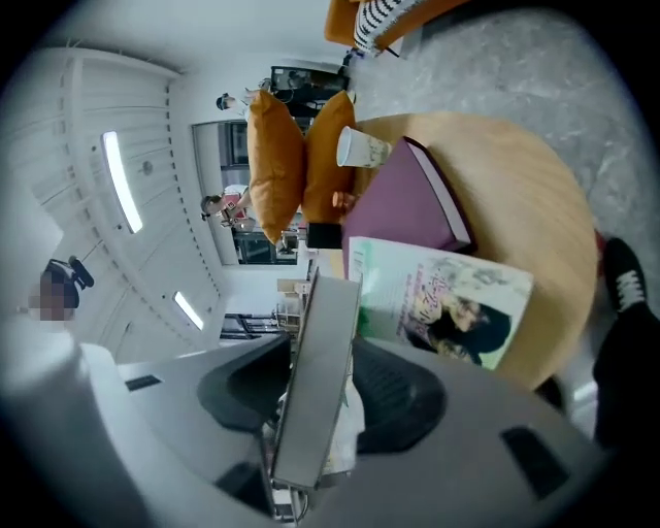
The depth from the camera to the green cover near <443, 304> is 9.9 centimetres.
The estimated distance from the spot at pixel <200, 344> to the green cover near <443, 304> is 465.1 centimetres.
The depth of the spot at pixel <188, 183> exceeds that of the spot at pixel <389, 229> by 215.8 centimetres.
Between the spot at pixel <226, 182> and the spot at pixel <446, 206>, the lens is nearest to the spot at pixel <446, 206>.
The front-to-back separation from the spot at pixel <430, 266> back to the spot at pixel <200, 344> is 291.0 centimetres.
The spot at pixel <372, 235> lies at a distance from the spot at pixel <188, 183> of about 382.4 centimetres.
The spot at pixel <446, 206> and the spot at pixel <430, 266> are 6.1 centimetres apart.
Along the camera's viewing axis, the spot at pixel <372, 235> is 22.2 centimetres out.
